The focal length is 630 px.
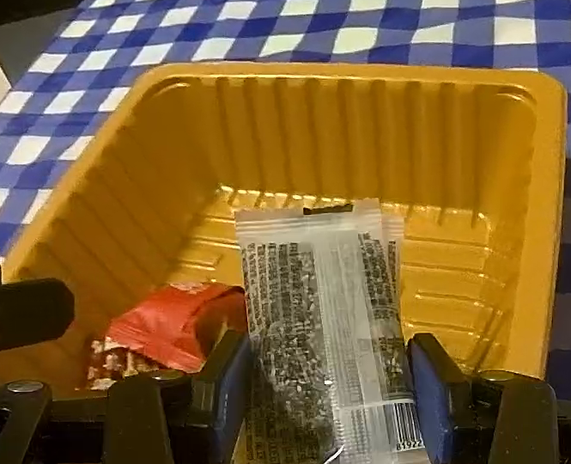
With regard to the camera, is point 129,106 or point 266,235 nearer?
point 266,235

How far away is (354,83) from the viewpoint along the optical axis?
289 mm

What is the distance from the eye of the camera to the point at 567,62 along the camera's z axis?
352 millimetres

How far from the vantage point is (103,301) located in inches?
11.32

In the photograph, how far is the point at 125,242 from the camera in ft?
0.990

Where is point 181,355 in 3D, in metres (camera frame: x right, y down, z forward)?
(-0.041, 0.048, 0.247)

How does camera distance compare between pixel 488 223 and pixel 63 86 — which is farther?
pixel 63 86

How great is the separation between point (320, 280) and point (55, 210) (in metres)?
0.166

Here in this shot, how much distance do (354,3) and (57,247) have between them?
0.991 ft

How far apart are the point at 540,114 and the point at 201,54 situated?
29.0 cm

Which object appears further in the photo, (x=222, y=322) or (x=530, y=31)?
(x=530, y=31)

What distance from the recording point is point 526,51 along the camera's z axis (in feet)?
1.210

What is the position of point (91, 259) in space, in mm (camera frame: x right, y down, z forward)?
(-89, 13, 285)

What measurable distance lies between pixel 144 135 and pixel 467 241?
6.56 inches

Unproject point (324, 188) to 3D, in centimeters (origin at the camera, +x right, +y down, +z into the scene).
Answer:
(2.0, -2.2, 32.8)

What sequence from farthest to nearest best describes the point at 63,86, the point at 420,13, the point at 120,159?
the point at 63,86 → the point at 420,13 → the point at 120,159

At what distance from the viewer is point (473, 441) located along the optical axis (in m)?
0.093

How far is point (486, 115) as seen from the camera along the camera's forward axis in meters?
0.271

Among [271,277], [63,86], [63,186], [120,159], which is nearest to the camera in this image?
[271,277]

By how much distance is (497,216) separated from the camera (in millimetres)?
284

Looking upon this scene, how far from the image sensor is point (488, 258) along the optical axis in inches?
10.90

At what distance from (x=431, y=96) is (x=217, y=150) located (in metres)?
0.121

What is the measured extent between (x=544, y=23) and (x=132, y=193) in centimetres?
28.3
